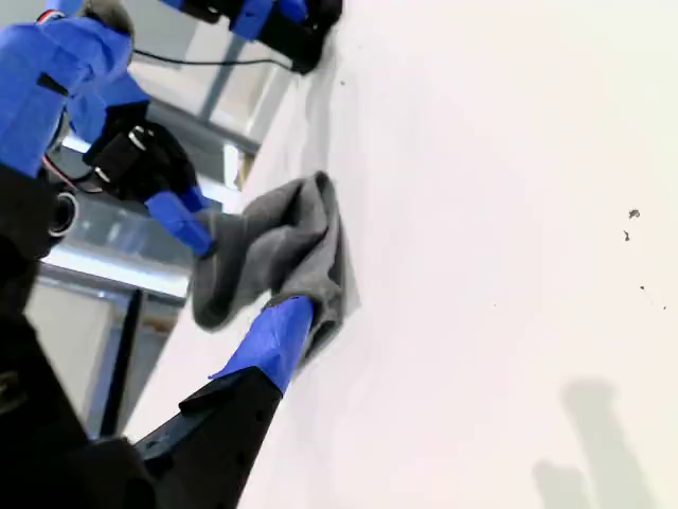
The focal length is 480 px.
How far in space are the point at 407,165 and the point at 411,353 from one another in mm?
132

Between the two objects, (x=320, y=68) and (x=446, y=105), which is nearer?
(x=446, y=105)

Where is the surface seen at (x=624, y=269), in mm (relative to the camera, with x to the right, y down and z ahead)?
(104, 6, 178)

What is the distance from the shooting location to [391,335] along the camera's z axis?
11.34 inches

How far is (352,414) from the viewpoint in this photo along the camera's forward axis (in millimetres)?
298

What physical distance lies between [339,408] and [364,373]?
0.03m

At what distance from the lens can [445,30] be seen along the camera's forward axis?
33.5 cm

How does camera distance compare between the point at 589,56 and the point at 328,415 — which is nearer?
the point at 589,56

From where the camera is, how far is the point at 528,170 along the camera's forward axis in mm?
231

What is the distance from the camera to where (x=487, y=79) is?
0.28 m

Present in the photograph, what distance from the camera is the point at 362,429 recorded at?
0.28m

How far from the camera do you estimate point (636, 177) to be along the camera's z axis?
183 mm

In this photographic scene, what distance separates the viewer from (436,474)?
0.740ft

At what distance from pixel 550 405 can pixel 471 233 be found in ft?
0.32

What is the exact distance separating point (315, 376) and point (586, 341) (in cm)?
21.4

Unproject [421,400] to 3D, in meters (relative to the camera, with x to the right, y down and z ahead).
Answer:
(0.041, 0.076, 0.249)

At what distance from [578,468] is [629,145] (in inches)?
4.87

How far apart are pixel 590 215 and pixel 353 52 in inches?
13.53

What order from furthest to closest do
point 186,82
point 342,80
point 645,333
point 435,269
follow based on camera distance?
point 186,82 > point 342,80 > point 435,269 > point 645,333

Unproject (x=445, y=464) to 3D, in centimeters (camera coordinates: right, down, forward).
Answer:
(4.7, 9.8, 22.3)

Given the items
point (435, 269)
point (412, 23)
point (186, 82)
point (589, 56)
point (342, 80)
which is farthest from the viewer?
point (186, 82)

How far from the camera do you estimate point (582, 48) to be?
0.734 ft

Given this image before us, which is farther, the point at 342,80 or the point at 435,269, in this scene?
the point at 342,80
